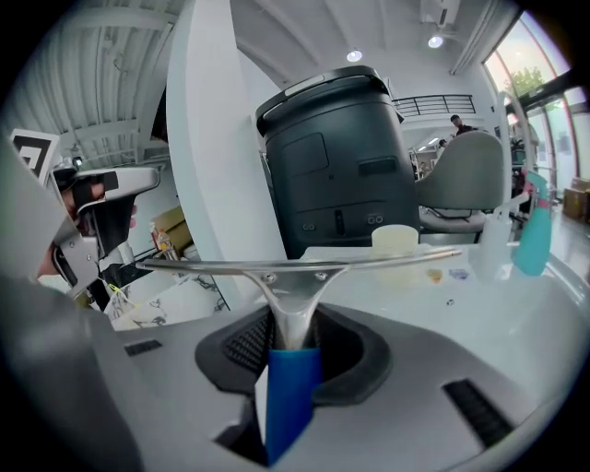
[request] For point <399, 230> and point <284, 185>, whose distance to the camera is larger?
[reply] point <284, 185>
[request] i need the depth for point <336, 241>
Give it in cm. Number only.
[reply] 48.6
[request] Can you tell if point <205, 180> is closer to the camera than point <279, 182>? Return a boolean.
[reply] true
